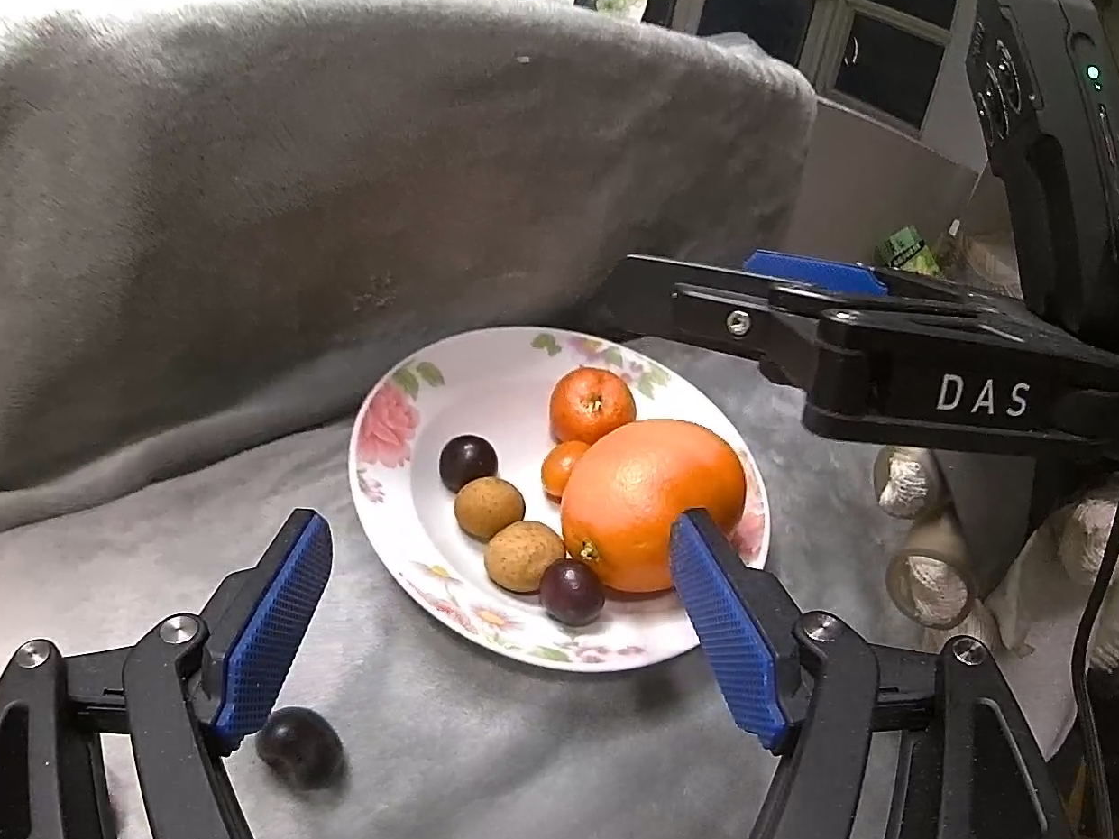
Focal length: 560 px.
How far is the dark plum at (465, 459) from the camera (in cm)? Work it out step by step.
True span ~ 2.4 cm
Edge pixels: (439, 471), (493, 448)
Span in the image = sqrt((493 - 439)**2 + (471 - 448)**2) = 59 px
Distance from the camera = focal length * true span / span in the image = 560 * 2.4 / 59 = 22.8 cm
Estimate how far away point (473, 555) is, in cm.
20.7
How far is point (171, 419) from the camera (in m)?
0.21
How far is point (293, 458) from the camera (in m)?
0.23
